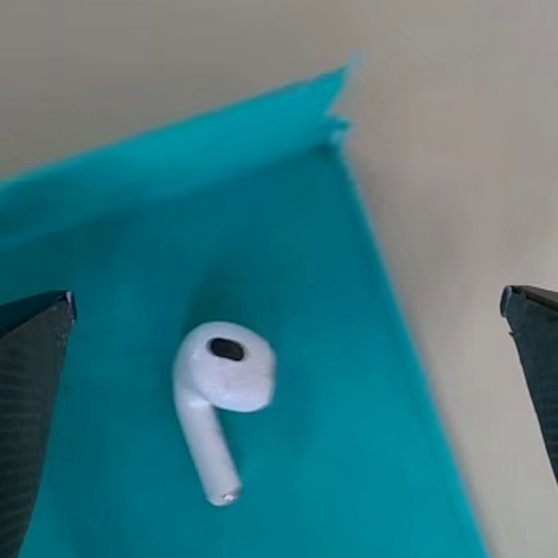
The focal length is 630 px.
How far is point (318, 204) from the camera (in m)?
0.169
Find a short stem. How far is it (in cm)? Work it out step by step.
Pixel: (207, 452)
Endpoints: (189, 393), (227, 502)
Size in the image = √((227 - 189)² + (502 - 393)²) = 115 px
Real size ≈ 2.9 cm
Distance from the camera = focal length × real size / size in the image = 630 × 2.9 / 115 = 15.9 cm
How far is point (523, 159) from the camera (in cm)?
17.3
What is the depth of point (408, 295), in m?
0.164
